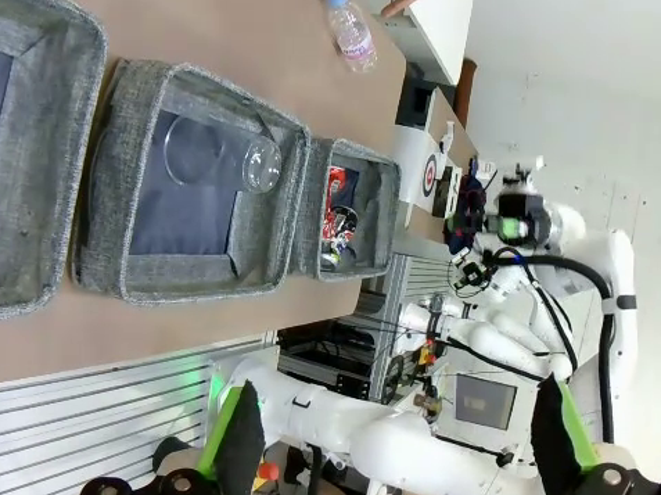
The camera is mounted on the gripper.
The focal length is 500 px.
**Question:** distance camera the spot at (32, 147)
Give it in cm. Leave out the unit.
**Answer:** 36.1

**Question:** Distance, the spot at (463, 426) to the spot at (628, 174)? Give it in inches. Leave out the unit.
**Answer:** 81.1

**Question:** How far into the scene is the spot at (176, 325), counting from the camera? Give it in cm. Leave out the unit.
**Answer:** 60.1

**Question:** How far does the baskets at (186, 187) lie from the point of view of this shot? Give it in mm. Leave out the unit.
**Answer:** 564

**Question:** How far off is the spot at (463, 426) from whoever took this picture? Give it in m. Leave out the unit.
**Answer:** 3.070

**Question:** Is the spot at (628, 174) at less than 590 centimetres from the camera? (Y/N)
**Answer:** Y

